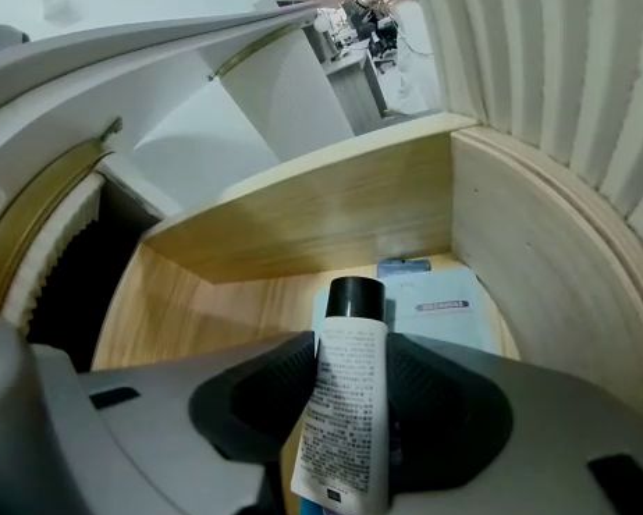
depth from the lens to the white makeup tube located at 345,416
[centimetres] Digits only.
8.6

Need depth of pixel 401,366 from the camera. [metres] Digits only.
0.084

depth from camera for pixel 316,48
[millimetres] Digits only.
1194

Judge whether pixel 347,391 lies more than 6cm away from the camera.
Yes

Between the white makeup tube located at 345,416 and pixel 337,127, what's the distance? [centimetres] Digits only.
80.9

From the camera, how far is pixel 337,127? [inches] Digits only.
26.9

